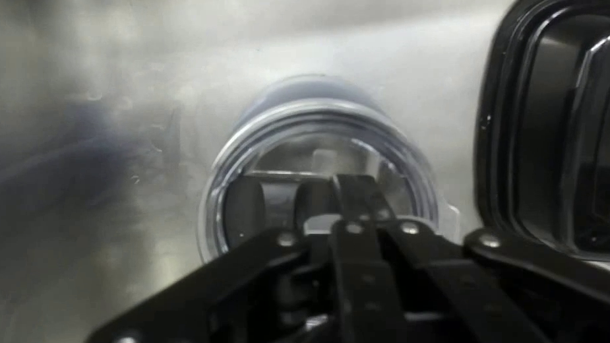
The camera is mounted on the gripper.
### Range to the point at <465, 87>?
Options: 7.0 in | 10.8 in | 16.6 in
10.8 in

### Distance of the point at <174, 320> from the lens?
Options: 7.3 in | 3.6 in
3.6 in

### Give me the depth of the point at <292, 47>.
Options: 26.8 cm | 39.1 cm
26.8 cm

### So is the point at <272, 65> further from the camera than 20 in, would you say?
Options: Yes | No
No

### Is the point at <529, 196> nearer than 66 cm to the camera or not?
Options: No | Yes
Yes

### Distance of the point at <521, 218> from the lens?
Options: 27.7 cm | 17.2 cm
27.7 cm

